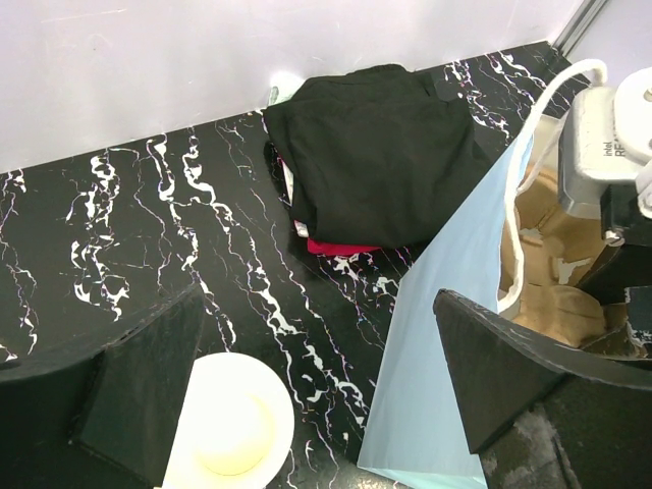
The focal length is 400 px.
Q: The bag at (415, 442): nearer than 40 centimetres to the end effector's fingertips? Answer yes or no.
A: Yes.
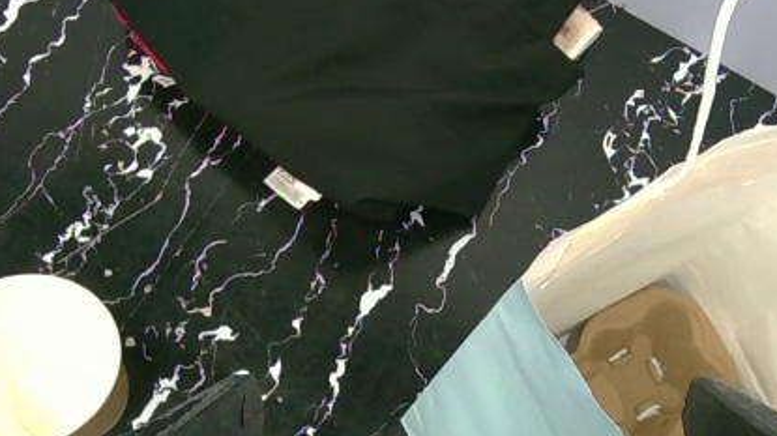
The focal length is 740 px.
Q: The brown cup carrier at (645, 347): nearer than 50 centimetres to the end effector's fingertips? Answer yes or no.
A: Yes.
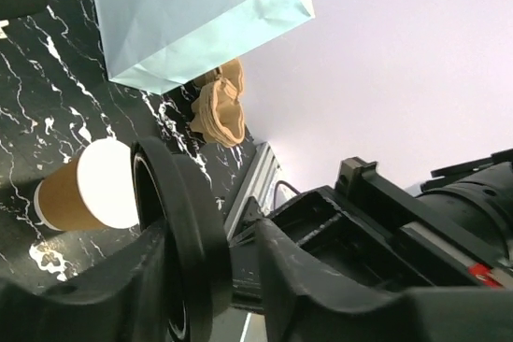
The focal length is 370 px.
Q: The tan paper cup: nearer than 11 centimetres to the end effector's fingertips? Answer yes or no.
A: No.
